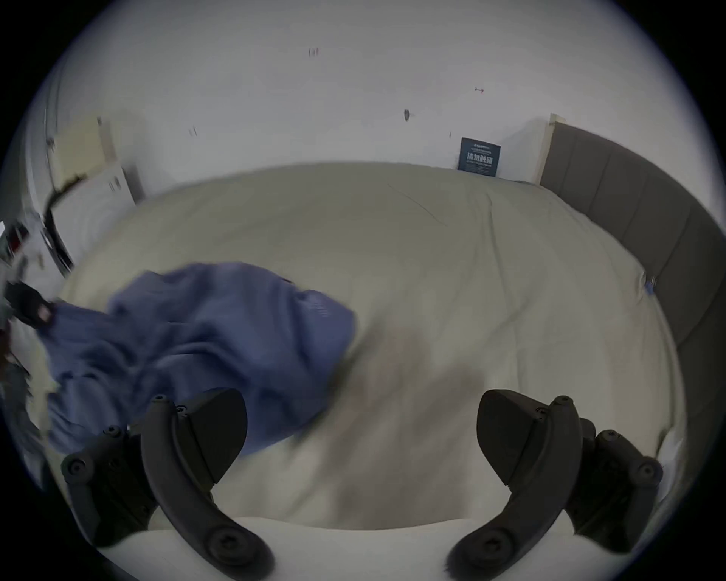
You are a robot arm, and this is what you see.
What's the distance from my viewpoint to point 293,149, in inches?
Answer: Maybe 28.4in.
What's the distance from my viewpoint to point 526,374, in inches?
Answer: Maybe 5.8in.
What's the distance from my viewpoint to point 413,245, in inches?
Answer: Maybe 10.8in.
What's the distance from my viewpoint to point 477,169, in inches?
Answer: Maybe 28.0in.
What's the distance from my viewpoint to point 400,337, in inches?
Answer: Maybe 7.1in.
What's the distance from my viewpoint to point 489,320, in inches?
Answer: Maybe 7.5in.
